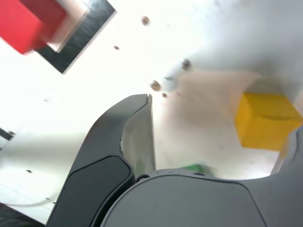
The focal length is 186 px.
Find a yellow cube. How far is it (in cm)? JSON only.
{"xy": [265, 120], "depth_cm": 15.6}
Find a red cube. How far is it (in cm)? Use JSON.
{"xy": [26, 21], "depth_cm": 13.8}
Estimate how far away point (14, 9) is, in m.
0.133
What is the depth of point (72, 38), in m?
0.184
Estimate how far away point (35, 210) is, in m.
0.466
